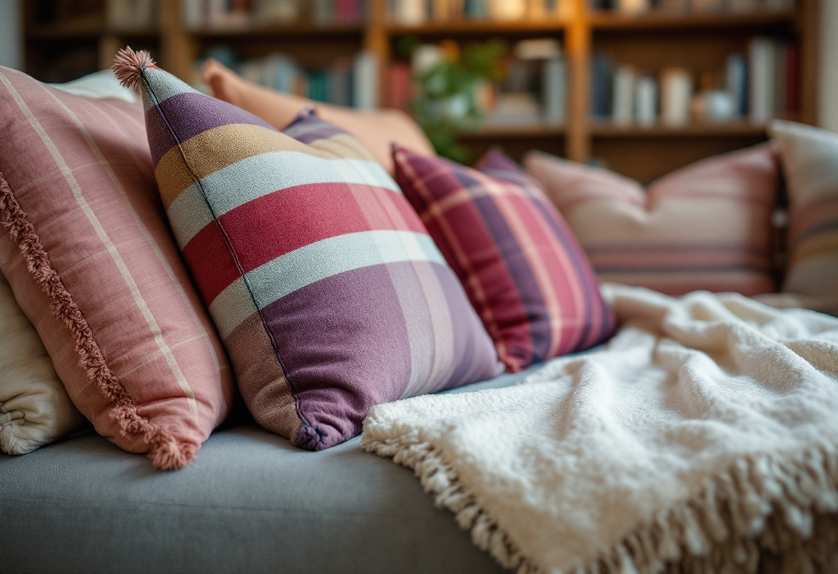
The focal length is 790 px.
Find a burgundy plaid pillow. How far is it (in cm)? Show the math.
Location: (508, 255)
Opposite edges: (396, 146), (582, 349)
Size in pixels = √((582 - 396)² + (349 - 146)²) = 275 px
True size ≈ 41.2 cm
Depth = focal length × true size / size in pixels = 790 × 41.2 / 275 = 118.4 cm
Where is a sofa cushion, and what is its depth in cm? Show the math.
Location: (305, 263)
Opposite edges: (127, 51), (412, 394)
Size in pixels = √((412 - 127)² + (394 - 51)²) = 446 px
True size ≈ 48.7 cm
Depth = focal length × true size / size in pixels = 790 × 48.7 / 446 = 86.3 cm
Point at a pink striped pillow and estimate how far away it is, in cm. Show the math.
Location: (672, 221)
Opposite edges: (526, 169), (770, 232)
Size in pixels = √((770 - 526)² + (232 - 169)²) = 252 px
True size ≈ 49.1 cm
Depth = focal length × true size / size in pixels = 790 × 49.1 / 252 = 153.9 cm
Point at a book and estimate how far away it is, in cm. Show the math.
Location: (761, 78)
Opposite edges: (761, 37), (761, 123)
Size in pixels = 123 - 37 = 86 px
True size ≈ 24.0 cm
Depth = focal length × true size / size in pixels = 790 × 24.0 / 86 = 220.5 cm
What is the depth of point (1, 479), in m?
0.794
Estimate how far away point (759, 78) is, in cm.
222.7
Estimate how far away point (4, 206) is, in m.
0.828
